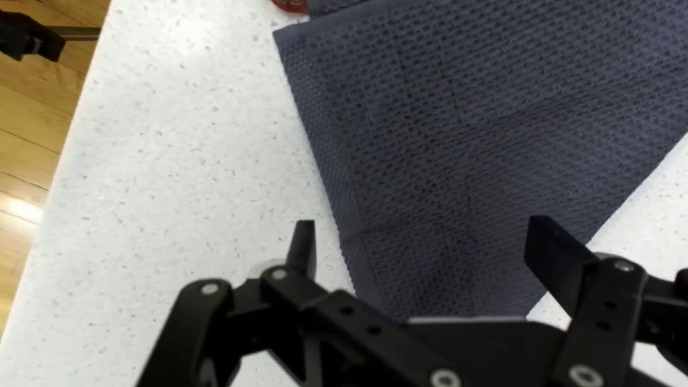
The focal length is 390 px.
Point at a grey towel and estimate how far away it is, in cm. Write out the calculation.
Pixel: (493, 110)
Edge pixels: (316, 159), (661, 159)
Span in pixels = 661 - 316 = 345 px
Physical span ~ 21.9 cm
Depth = focal length * physical span / span in pixels = 390 * 21.9 / 345 = 24.8 cm
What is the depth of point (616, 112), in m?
0.236
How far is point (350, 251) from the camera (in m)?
0.256
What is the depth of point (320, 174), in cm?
23.4
